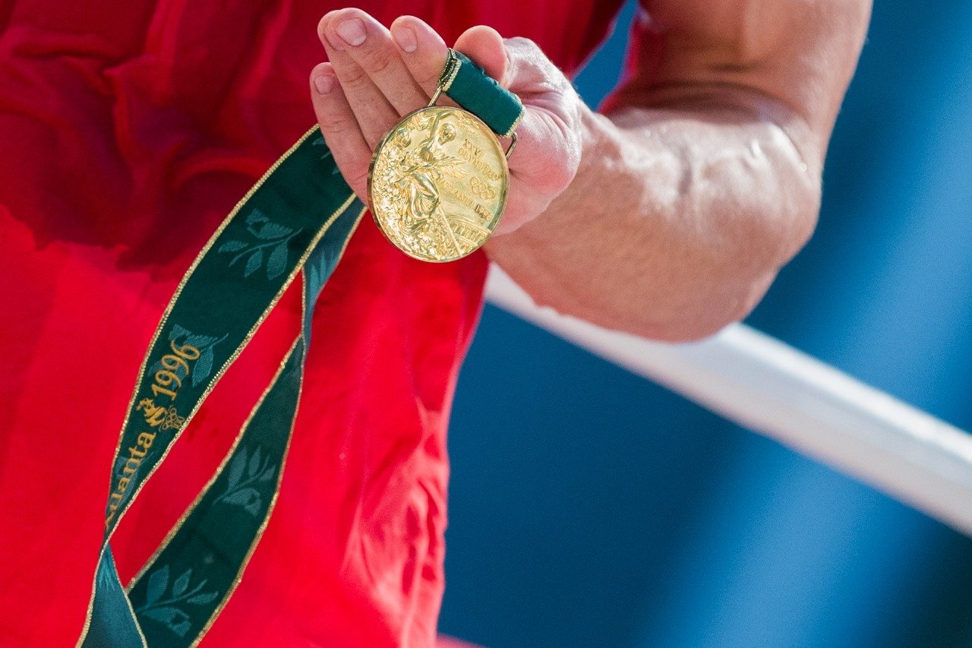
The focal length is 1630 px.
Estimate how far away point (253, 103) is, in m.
0.898
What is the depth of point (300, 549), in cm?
92.5
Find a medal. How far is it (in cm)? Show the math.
Pixel: (446, 166)
Edge pixels: (411, 256), (483, 73)
Span in pixels = √((483 − 411)² + (256 − 73)²) = 197 px
True span ≈ 9.0 cm
Depth = focal length × true span ÷ span in pixels = 1630 × 9.0 ÷ 197 = 74.5 cm
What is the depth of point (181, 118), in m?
0.894
